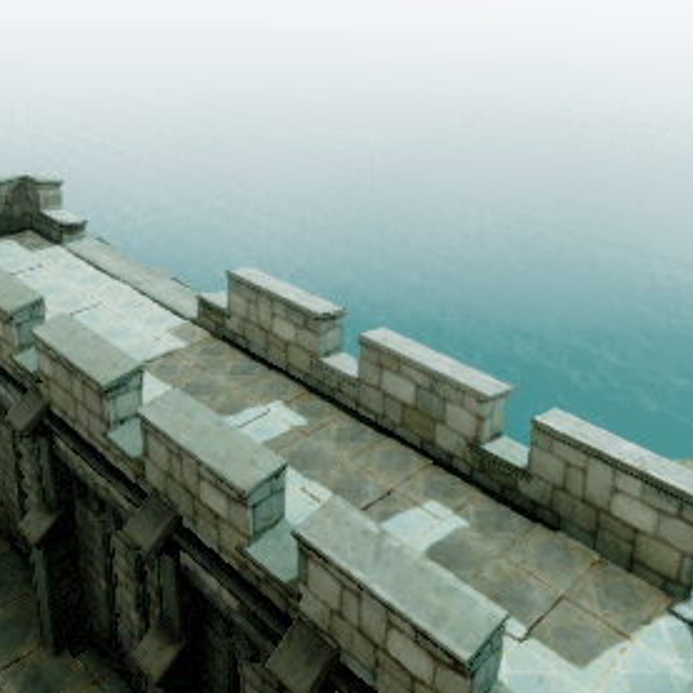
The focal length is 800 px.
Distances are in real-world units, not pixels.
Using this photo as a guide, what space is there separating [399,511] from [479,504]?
1.10m

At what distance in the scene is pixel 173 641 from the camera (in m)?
11.7

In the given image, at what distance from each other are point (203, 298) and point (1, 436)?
4631 millimetres

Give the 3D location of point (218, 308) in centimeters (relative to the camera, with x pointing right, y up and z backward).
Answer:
(-235, 75, -1485)

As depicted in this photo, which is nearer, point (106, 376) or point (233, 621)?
point (233, 621)

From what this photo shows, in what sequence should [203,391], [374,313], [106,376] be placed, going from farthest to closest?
[374,313] > [203,391] > [106,376]

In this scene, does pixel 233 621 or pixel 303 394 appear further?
pixel 303 394

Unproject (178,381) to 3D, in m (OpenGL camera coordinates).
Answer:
(-2.80, -0.51, -13.69)

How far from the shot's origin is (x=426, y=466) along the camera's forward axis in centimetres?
1187

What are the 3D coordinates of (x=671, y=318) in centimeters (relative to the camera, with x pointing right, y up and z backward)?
(3177, 300, -7870)

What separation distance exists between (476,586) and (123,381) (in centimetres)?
531

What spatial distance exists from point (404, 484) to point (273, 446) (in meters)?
2.03

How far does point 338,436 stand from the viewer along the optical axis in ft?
41.0

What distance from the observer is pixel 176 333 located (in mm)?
15104

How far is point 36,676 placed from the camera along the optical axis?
572 inches

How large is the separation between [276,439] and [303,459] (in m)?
0.65

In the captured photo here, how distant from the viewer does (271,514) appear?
9.75 m

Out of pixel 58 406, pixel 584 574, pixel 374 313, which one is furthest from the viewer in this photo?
pixel 374 313

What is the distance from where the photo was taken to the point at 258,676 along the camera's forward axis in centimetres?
1093

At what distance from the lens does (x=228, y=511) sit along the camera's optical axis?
31.8 feet

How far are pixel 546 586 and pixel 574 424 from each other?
1.96 metres

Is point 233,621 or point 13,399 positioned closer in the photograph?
point 233,621

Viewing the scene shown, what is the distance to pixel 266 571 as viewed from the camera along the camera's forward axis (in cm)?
940
